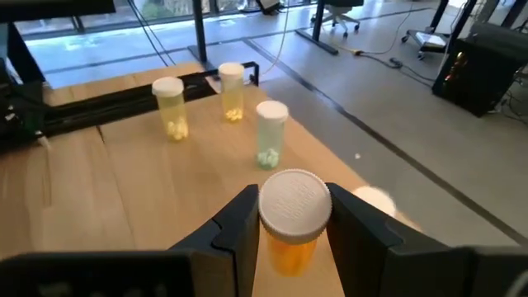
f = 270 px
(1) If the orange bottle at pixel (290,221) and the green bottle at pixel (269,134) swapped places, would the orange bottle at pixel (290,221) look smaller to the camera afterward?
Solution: yes
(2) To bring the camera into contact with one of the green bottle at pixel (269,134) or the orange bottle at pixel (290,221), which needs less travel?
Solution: the orange bottle
